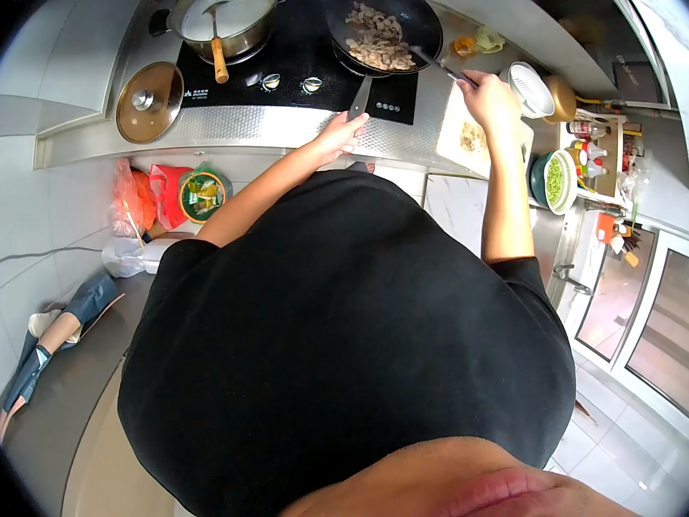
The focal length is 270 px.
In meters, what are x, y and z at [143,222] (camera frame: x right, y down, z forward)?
(-1.016, -0.173, 1.042)

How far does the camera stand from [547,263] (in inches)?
44.47

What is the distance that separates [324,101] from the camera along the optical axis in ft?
2.019

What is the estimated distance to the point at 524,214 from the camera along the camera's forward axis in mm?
344

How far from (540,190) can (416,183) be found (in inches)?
37.86

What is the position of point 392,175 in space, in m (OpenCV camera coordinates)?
(0.358, -0.622, 1.894)

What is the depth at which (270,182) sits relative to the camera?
1.306 feet

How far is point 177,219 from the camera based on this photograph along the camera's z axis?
118.4 cm

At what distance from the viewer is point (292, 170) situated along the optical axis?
1.393ft

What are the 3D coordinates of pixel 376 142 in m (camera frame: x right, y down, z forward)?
(0.086, -0.323, 0.691)

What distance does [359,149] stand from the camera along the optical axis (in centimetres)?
69.0

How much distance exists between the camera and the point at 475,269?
261 mm

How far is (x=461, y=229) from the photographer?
1.146 m

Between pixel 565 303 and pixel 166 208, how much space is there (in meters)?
2.108
